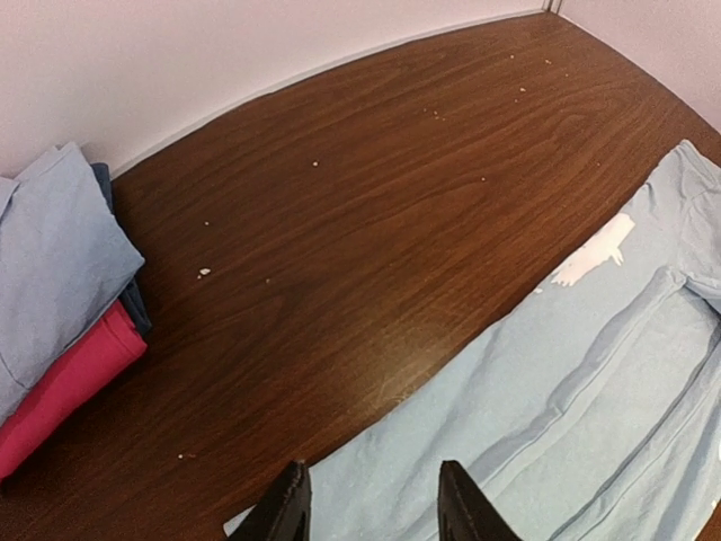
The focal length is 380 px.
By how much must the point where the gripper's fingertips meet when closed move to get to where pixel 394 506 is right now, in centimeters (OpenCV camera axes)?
(1.4, 8.7, 11.5)

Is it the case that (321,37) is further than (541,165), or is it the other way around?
(321,37)

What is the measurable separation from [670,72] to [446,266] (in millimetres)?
605

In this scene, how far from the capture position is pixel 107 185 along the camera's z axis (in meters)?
0.298

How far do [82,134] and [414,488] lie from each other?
0.439 meters

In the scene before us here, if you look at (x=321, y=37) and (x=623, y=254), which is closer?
(x=623, y=254)

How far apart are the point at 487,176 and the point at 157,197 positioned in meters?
0.313

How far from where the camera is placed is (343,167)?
1.090ft

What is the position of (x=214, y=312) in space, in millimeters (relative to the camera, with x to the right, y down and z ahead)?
(-116, 23, 267)

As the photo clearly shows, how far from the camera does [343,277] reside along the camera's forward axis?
0.282 m

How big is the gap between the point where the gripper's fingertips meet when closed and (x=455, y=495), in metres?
0.027

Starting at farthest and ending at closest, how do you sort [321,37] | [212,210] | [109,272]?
1. [321,37]
2. [212,210]
3. [109,272]

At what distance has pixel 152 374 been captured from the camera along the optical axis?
24.3 centimetres

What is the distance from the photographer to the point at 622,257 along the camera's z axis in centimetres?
28.8

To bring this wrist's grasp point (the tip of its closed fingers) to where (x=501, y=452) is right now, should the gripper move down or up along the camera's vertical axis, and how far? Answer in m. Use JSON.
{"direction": "down", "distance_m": 0.059}

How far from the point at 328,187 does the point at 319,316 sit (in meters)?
0.118

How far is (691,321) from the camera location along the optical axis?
10.39 inches

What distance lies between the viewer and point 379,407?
239mm

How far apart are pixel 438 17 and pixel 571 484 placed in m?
0.587

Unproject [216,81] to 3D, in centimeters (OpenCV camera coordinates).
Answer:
(-17.0, -22.3, 35.9)

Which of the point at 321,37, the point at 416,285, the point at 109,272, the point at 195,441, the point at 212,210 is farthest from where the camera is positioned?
the point at 321,37

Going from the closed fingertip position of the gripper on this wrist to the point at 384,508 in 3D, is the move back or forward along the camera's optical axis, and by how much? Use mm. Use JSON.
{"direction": "forward", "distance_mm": 114}

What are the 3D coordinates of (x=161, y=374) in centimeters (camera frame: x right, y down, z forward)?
(-15.3, 6.8, 24.4)

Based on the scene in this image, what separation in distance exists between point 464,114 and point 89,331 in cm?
39.7

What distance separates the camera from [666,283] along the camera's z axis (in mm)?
278

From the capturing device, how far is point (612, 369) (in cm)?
24.6

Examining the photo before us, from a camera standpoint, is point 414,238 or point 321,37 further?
point 321,37
